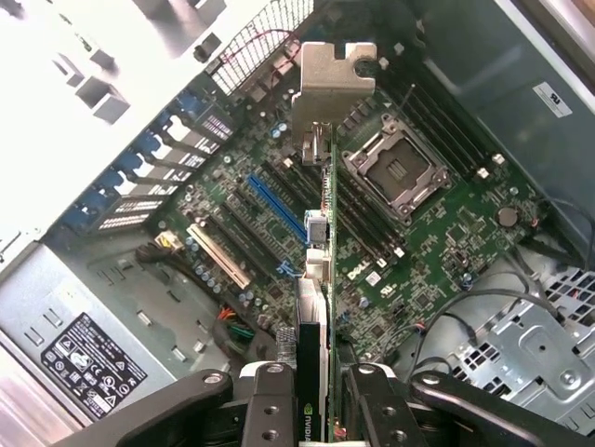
**How about the black label, does it exceed 1.8 inches across?
A. Yes B. No**
A.

**Camera distance of the square silver processor socket?
A. 9.4 inches B. 14.9 inches**
B.

**Taking depth into account, what's the distance between the black label at (94, 358) and the green motherboard at (446, 234)?
A. 3.1 inches B. 13.3 inches C. 27.5 inches D. 6.4 inches**
B.

**Distance from camera: which is greater, the black label or the green motherboard?
A. the black label B. the green motherboard**
B.

